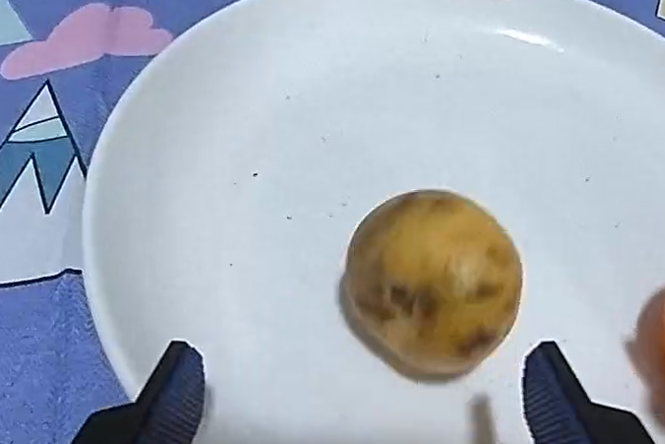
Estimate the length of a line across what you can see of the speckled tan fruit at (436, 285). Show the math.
True span ≈ 4.5 cm
Opposite edges: (367, 216), (497, 346)
Apparent span = √((497 - 367)² + (346 - 216)²) = 184 px
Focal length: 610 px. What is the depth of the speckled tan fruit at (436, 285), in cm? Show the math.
Distance from the camera = focal length · true span / apparent span = 610 · 4.5 / 184 = 14.9 cm
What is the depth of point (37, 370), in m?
0.165
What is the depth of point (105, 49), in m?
0.257
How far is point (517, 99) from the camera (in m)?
0.249
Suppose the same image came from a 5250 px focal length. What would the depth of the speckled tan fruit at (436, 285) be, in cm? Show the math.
Distance from the camera = focal length · true span / apparent span = 5250 · 4.5 / 184 = 128.4 cm
